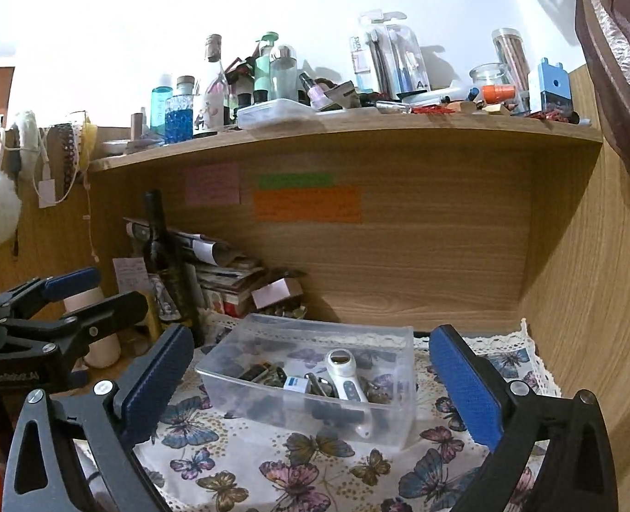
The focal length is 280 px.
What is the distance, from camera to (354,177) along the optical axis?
0.468 meters

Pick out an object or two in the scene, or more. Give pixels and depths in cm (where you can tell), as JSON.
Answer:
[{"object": "clear plastic box", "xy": [391, 340]}, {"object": "butterfly cloth", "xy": [318, 473], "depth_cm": 23.4}, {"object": "dark wine bottle", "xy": [159, 243], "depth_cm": 41.6}, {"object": "shelf", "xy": [341, 126], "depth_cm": 25.1}]

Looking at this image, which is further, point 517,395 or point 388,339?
point 388,339

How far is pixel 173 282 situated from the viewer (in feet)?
1.387

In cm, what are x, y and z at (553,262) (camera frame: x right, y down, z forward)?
(34.8, 1.2, 30.6)

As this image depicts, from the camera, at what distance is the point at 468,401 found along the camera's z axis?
75 millimetres

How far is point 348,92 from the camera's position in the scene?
9.05 inches

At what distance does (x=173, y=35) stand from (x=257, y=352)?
781mm

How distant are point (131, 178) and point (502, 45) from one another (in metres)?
0.730

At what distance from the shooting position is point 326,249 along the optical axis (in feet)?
1.712

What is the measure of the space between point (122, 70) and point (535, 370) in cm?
119.9

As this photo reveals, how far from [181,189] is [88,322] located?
0.542 meters

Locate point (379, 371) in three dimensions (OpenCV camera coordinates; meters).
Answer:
(0.098, 0.175, 0.398)

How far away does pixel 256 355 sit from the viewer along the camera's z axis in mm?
447

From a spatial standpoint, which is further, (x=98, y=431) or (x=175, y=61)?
(x=175, y=61)

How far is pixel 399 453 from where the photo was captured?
251mm

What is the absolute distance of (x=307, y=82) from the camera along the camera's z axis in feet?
1.202
